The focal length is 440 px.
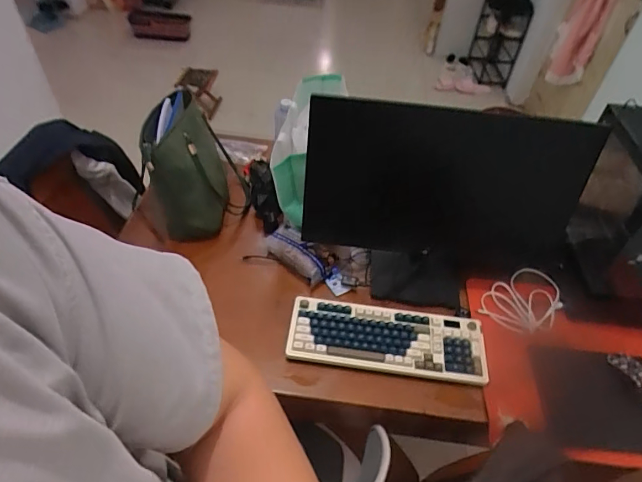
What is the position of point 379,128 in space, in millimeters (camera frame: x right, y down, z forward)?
(117, -223, 871)

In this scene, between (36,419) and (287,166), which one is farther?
(287,166)

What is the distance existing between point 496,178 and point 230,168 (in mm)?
735

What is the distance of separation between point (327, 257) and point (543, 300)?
55.1 centimetres

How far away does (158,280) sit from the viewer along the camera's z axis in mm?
321

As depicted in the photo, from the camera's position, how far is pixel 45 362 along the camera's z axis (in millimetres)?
198

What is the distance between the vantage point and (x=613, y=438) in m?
0.89

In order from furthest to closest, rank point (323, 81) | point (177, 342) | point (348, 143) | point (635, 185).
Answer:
point (323, 81), point (635, 185), point (348, 143), point (177, 342)

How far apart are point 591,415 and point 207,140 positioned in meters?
1.12

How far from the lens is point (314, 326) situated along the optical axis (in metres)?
0.94

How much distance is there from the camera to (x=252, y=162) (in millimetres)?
1268

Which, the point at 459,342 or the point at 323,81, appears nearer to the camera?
the point at 459,342

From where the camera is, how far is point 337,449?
1.12 metres

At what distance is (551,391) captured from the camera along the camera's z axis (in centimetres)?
96.8

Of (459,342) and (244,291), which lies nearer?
(459,342)

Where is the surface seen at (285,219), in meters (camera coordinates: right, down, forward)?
(-0.089, -0.054, 1.111)

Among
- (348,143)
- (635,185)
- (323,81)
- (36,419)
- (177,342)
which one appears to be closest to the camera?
(36,419)

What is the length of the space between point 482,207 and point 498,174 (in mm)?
92

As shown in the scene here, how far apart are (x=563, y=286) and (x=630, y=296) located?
143 mm

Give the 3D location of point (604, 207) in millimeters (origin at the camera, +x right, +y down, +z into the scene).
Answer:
(703, -84, 1089)

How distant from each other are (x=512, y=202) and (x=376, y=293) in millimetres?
377

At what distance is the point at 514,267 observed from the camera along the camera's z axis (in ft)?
3.56

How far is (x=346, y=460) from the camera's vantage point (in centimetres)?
110.4
